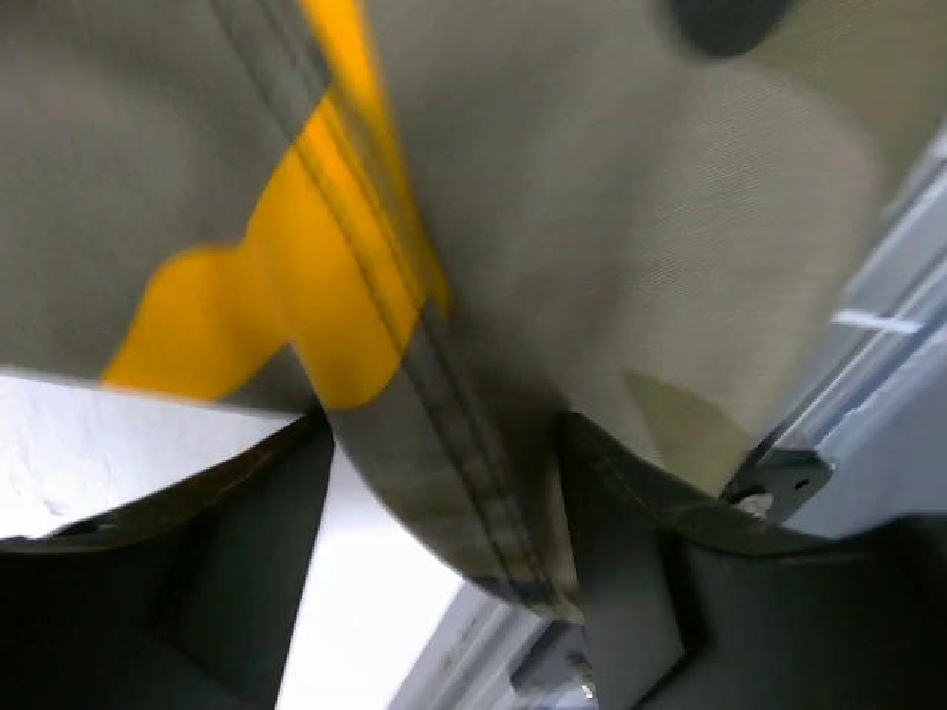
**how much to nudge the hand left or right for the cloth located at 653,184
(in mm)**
44 mm to the right.

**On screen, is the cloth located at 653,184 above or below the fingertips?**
Above.

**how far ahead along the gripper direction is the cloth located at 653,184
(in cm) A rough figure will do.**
About 2 cm.

